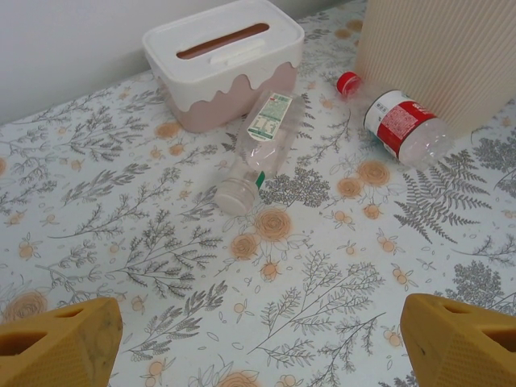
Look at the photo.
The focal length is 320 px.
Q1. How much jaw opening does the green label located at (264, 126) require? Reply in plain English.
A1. Around 2.8 cm, I'd say.

